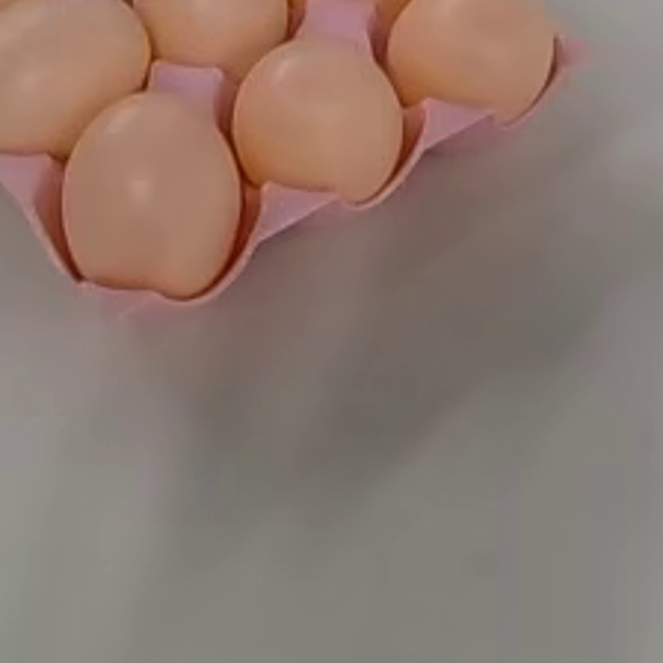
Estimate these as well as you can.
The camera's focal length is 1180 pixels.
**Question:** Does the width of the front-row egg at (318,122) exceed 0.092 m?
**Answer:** No.

